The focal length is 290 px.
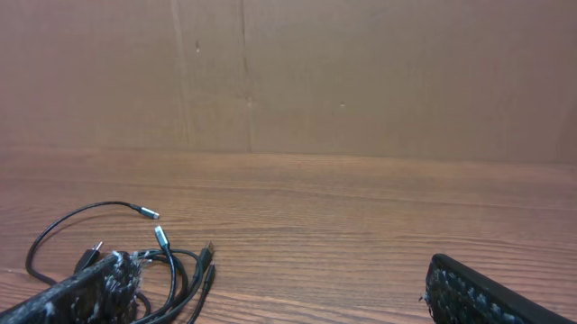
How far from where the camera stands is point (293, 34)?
0.552m

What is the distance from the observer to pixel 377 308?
29.1 cm

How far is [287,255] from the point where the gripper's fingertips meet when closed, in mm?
281

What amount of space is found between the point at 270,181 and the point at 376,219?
0.659 feet

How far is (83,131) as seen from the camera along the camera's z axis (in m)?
0.708

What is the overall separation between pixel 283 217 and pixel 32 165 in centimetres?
58.9

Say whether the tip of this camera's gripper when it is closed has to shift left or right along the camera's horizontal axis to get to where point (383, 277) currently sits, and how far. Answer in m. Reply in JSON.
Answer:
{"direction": "right", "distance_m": 0.110}

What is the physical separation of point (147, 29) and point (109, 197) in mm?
342

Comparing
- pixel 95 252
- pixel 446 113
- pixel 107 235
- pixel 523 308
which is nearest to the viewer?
pixel 523 308

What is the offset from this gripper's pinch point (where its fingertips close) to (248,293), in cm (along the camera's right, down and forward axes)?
(-4.0, 10.8, 21.8)

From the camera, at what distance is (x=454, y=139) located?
584 mm

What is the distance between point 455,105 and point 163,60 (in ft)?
1.946

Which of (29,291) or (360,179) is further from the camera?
(360,179)

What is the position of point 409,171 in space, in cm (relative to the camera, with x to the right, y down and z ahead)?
(23.6, 2.1, 55.7)

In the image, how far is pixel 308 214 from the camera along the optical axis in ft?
1.442

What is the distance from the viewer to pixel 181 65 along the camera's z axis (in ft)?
1.988

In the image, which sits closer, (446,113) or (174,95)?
(446,113)

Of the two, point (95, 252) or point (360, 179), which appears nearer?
point (95, 252)

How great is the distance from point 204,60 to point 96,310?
0.587m

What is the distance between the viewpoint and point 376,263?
34.6 centimetres

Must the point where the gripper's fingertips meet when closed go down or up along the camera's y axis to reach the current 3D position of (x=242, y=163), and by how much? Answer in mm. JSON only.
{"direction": "up", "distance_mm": 29}

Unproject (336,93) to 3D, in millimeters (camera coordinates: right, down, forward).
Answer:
(101, -135, 583)

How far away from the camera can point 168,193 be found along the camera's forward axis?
1.662ft

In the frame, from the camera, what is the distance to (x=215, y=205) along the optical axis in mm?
467

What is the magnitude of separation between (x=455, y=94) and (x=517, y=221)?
0.256 meters

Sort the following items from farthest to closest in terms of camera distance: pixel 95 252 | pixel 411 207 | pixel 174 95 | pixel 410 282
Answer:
pixel 174 95 → pixel 411 207 → pixel 95 252 → pixel 410 282

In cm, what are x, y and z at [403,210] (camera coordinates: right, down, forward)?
(17.8, 7.5, 44.3)
